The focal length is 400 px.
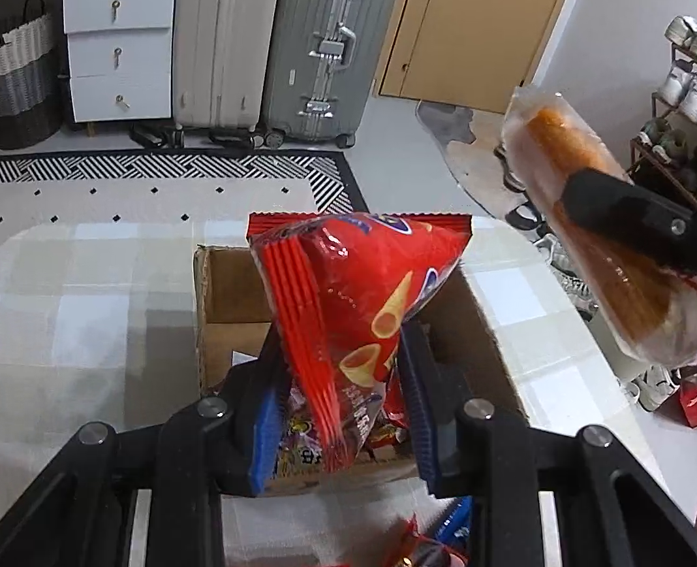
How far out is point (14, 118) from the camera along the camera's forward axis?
1.03 metres

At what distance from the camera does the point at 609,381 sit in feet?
1.49

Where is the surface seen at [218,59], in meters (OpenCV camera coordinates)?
(-0.434, -0.725, 1.118)

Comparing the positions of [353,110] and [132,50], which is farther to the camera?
[353,110]

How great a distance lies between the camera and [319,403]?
10.3cm

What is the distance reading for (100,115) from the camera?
46.36 inches

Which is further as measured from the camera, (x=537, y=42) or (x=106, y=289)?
(x=537, y=42)

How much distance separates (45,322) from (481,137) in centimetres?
211.4

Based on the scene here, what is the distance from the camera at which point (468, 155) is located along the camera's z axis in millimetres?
1806

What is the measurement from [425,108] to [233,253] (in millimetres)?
2010

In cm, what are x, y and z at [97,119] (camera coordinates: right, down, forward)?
(-94.1, -57.6, 118.7)

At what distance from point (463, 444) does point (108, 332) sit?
390mm

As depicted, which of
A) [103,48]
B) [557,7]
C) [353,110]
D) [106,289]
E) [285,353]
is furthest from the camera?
[557,7]

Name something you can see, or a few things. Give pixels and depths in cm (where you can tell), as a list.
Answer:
- red chip bag [359, 315]: 9.7 cm
- open cardboard box [212, 322]
- checked tablecloth [52, 315]: 34.4 cm

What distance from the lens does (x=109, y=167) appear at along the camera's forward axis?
119.0 centimetres

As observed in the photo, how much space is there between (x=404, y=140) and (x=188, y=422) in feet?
5.89

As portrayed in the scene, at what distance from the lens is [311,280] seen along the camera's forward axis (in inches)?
3.59

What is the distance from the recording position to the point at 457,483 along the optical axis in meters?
0.07
